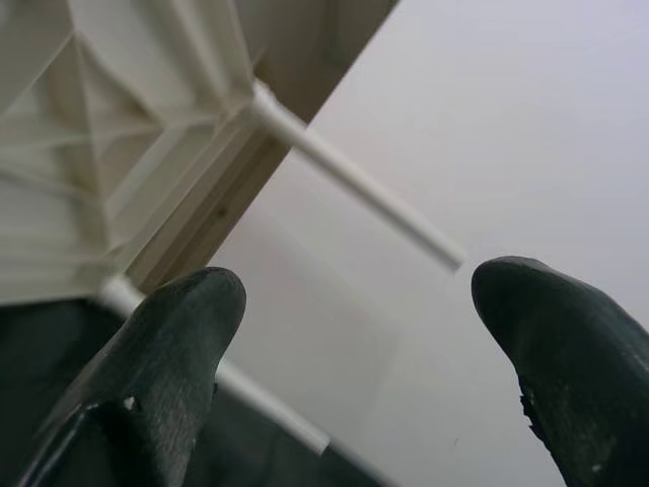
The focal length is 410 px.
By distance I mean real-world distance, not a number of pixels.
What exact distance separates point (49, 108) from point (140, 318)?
245 millimetres

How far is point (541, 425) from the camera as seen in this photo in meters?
0.075

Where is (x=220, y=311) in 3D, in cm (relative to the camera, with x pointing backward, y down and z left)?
(-9.0, 1.6, 2.2)

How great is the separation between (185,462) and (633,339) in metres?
0.074

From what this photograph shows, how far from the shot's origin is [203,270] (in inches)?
3.54

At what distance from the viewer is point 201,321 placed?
0.259ft

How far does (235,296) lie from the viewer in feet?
0.324

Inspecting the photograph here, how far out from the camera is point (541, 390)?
0.075 m

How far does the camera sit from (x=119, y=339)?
65 mm

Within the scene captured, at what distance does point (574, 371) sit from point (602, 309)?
1.1cm

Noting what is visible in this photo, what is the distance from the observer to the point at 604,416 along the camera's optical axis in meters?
0.061

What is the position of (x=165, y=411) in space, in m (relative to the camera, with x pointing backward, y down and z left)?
(-0.063, 0.026, 0.024)

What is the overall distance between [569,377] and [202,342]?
6.5cm

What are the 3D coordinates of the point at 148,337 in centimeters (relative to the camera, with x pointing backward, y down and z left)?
(-6.4, 1.6, 2.7)

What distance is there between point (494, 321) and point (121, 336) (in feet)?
0.254

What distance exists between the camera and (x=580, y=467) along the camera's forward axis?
6.4 cm

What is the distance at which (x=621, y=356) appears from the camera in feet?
0.198

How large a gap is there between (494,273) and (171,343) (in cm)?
7.2
